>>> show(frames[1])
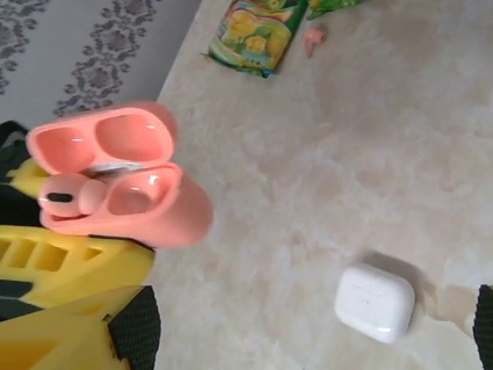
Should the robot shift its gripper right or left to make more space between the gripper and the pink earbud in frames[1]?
right
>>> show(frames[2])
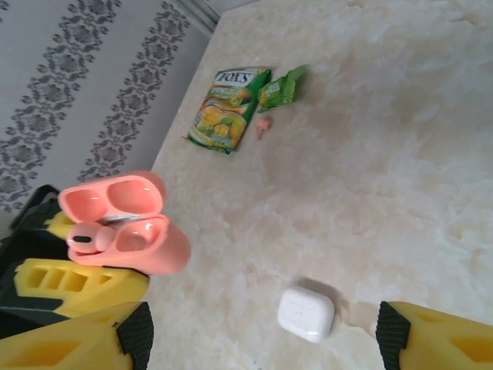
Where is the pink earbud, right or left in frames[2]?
left
